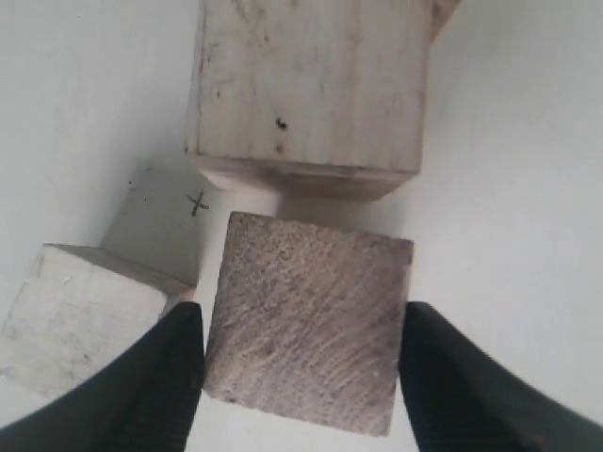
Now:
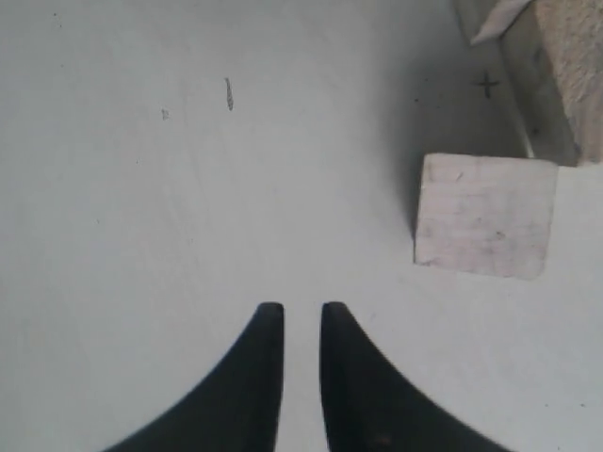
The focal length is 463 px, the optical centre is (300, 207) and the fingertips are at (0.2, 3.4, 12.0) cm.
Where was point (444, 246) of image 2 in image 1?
[24, 356]
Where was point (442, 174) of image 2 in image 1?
[51, 272]
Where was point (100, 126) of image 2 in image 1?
out of view
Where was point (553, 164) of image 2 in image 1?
[164, 296]
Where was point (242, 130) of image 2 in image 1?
out of view
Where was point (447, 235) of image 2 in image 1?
[31, 344]
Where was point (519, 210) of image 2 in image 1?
[114, 336]
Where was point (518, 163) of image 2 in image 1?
[130, 284]
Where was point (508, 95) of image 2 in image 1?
[210, 224]
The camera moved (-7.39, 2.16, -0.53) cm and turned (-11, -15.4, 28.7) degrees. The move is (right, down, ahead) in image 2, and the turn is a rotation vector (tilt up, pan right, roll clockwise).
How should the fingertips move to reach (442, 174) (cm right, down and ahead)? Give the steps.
In image 1: (51, 272)
Lens distortion: small
With the camera's turn undone = (51, 272) rotated by (11, 15.4, -28.7) degrees = (227, 254)
Parallax in x = 227 - 442 = -215 px
Pixels from centre = 227 - 300 = -73 px
Depth = (focal length * move right - pixels from centre * move ahead) / parallax = (463 * (-7.39) - (-73) * (-0.53)) / (-215) = (-3421.57 - 38.69) / (-215) = -3460.26 / (-215) = 16.1 cm
Right of the camera = (x - centre x) * depth / focal length = (442 - 300) * 16.1 / 463 = 4.9 cm
Down from the camera = (y - centre y) * depth / focal length = (174 - 207) * 16.1 / 463 = -1.1 cm
From the fingertips = (right, down, depth) - fingertips = (4.9, -1.1, 16.1) - (0.2, 3.4, 12.0) = (4.7, -4.5, 4.1) cm
Between the fingers? no
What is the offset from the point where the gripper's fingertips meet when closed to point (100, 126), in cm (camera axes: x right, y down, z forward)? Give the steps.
In image 1: out of view, so can't triangulate
Estimated depth ≈ 22.5 cm
Right of the camera = (x - centre x) * depth / focal length = (100 - 300) * 22.5 / 463 = -9.7 cm
Down from the camera = (y - centre y) * depth / focal length = (126 - 207) * 22.5 / 463 = -3.9 cm
From the fingertips = (right, down, depth) - fingertips = (-9.7, -3.9, 22.5) - (0.2, 3.4, 12.0) = (-9.9, -7.3, 10.5) cm
Between the fingers? no
